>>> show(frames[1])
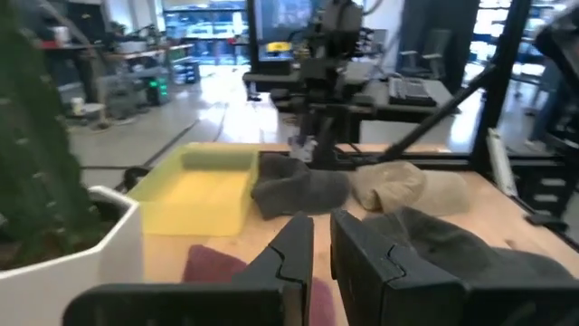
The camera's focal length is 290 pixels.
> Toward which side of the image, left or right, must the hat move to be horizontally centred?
Left.
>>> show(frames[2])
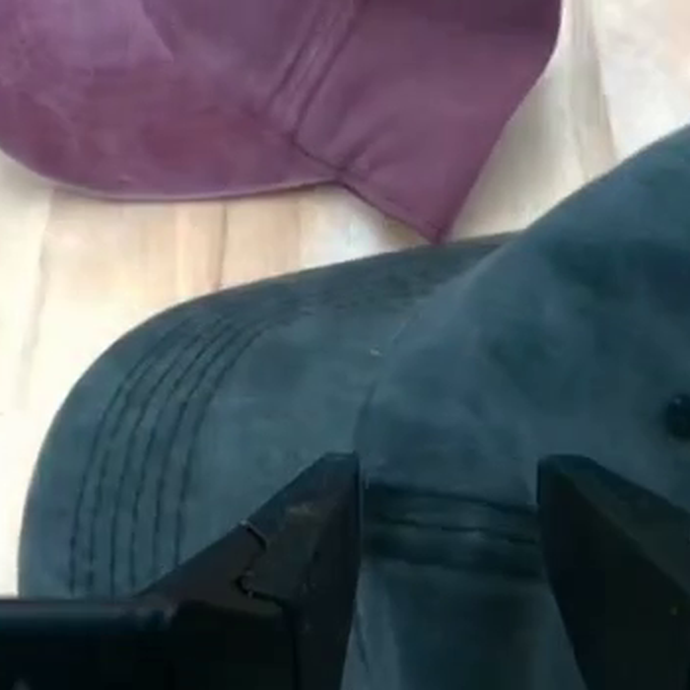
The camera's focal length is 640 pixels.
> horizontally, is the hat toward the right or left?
Left.
